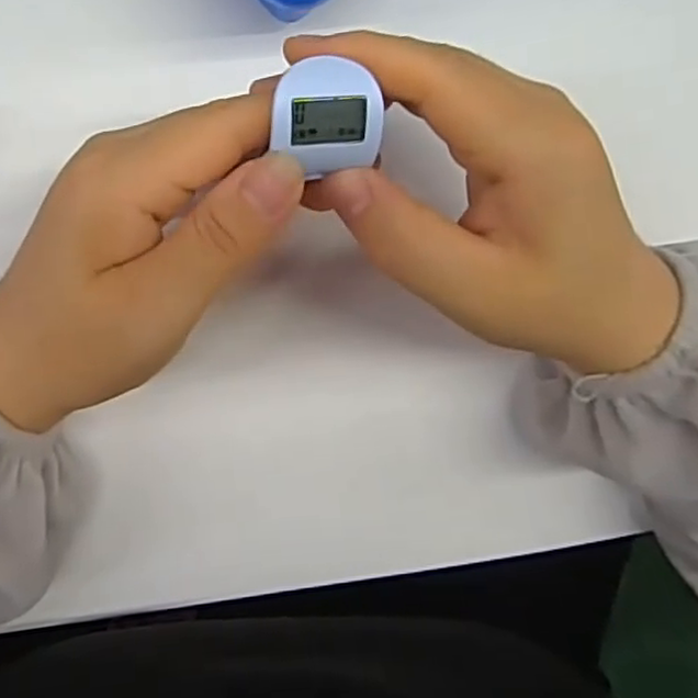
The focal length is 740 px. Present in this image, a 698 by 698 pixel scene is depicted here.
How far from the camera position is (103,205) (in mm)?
184

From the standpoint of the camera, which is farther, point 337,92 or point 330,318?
point 330,318

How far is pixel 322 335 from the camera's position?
0.976 feet

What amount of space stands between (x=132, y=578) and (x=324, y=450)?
85mm

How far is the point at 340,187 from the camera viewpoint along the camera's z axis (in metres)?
0.204

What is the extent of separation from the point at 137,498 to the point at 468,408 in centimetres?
13.1

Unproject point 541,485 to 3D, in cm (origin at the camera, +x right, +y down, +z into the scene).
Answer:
(7.1, 4.8, 31.2)

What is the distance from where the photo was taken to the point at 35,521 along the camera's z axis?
0.735ft

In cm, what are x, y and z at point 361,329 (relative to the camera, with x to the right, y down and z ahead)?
(0.4, -0.9, 29.9)

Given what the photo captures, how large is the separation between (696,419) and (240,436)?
0.153 m

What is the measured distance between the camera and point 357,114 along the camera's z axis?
19.2cm

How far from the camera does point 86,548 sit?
0.903ft

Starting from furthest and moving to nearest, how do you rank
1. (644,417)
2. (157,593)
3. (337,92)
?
1. (157,593)
2. (644,417)
3. (337,92)

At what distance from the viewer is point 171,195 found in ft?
0.628

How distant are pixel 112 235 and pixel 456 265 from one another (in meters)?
0.093

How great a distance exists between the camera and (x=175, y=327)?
0.188 m

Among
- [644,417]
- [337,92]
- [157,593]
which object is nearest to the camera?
[337,92]

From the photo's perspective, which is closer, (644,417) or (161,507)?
(644,417)

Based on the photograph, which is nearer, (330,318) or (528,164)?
(528,164)

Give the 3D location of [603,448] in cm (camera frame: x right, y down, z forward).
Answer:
(7.9, 2.9, 26.2)

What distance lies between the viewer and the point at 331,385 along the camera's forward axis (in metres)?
0.301

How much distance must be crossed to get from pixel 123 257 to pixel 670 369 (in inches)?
6.42

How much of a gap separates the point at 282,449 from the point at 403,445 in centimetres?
4.7
